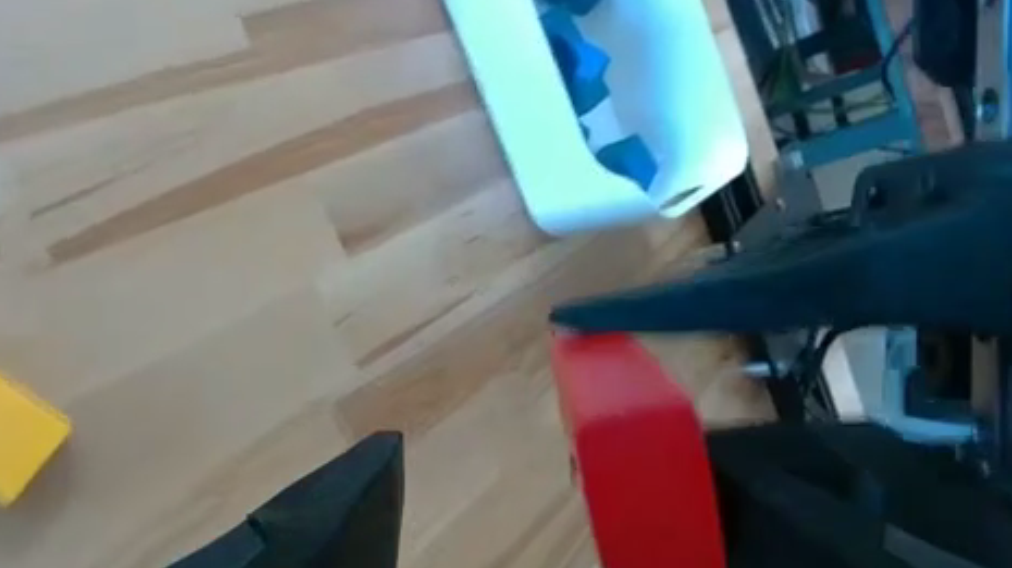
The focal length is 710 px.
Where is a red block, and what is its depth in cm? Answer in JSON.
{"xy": [627, 408], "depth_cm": 8.4}
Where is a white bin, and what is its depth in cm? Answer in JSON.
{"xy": [671, 103], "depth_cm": 46.5}
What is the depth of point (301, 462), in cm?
29.8
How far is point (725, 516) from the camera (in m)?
0.092
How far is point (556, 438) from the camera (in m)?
0.412
